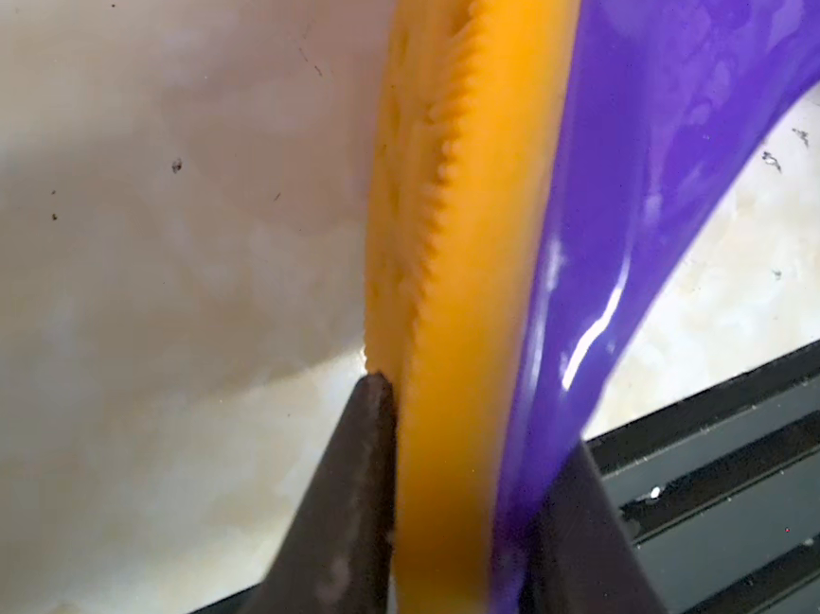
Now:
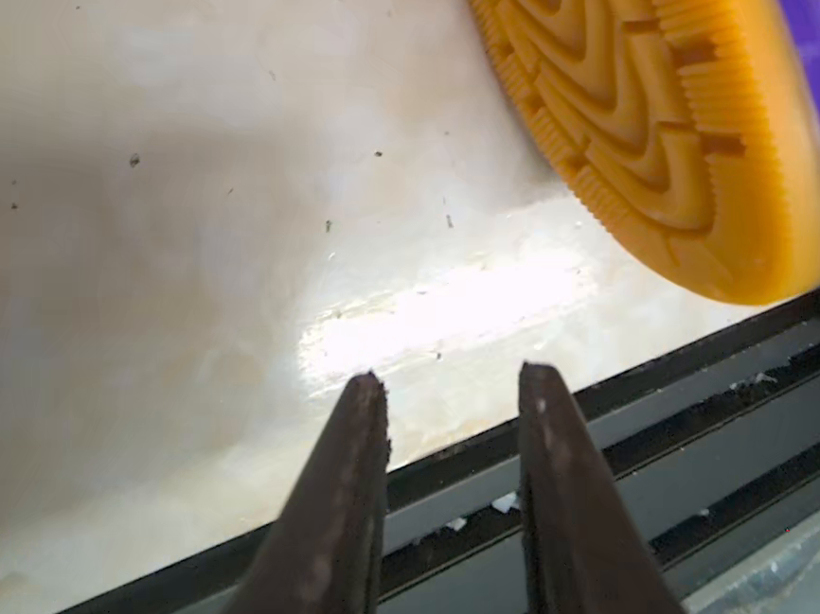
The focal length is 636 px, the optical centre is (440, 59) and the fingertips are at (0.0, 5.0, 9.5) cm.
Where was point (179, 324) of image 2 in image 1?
[228, 339]
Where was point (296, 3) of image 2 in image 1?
out of view
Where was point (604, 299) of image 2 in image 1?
[688, 306]
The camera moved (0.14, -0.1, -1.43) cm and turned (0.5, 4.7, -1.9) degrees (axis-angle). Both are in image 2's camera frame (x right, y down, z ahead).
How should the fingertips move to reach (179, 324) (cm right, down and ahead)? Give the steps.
Match in image 1: (228, 339)
Lens distortion: small
With the camera's turn undone = (228, 339) rotated by (-0.5, -4.7, 1.9) degrees = (158, 347)
Parallax in y = 347 - 324 = 23 px
Pixels from centre = 347 - 59 = 288 px
Depth = (focal length * move down - pixels from centre * move ahead) / parallax = (636 * (-0.1) - 288 * (-1.43)) / 23 = (-63.6 - (-411.84)) / 23 = 348.24 / 23 = 15.1 cm
Right of the camera: about -6.2 cm
Down from the camera: about 5.9 cm
Offset = (right, down, depth) - fingertips = (-6.2, 5.9, 15.1) - (0.0, 5.0, 9.5) = (-6.2, 0.9, 5.6) cm
Between the fingers? no
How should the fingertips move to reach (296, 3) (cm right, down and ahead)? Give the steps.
Match in image 1: out of view, so can't triangulate
Depth: about 16.6 cm
Right of the camera = (x - centre x) * depth / focal length = (296 - 440) * 16.6 / 636 = -3.8 cm
Down from the camera = (y - centre y) * depth / focal length = (3 - 59) * 16.6 / 636 = -1.5 cm
Offset = (right, down, depth) - fingertips = (-3.8, -1.5, 16.6) - (0.0, 5.0, 9.5) = (-3.8, -6.5, 7.1) cm
Between the fingers? no
